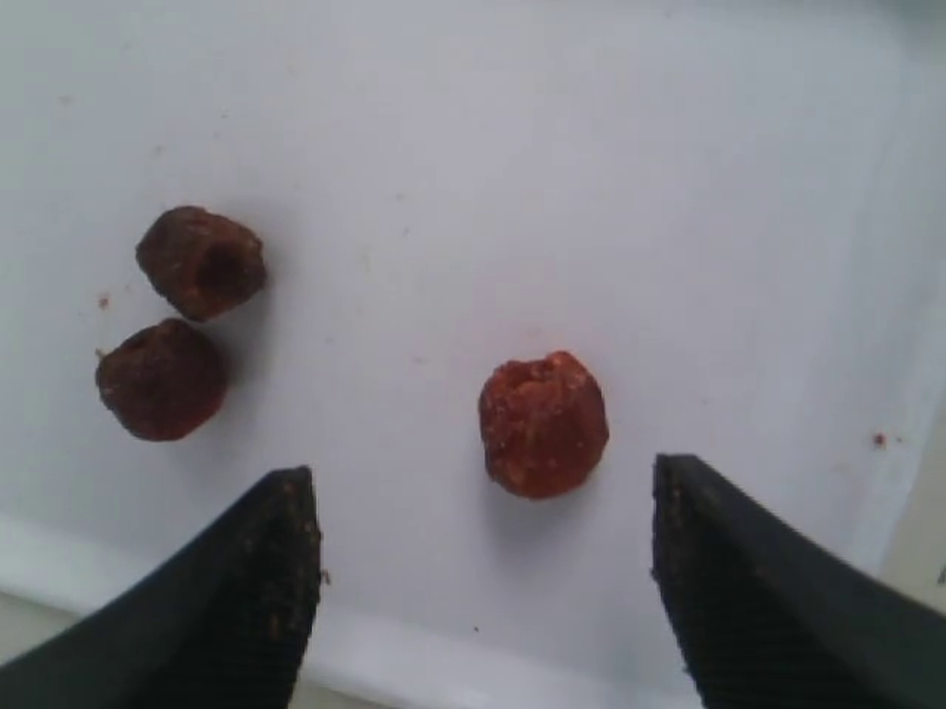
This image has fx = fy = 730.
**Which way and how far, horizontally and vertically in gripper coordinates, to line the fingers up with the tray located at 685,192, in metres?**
The gripper should go 0.040 m to the right and 0.046 m up.

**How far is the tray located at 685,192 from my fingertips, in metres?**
0.073 m in a straight line.

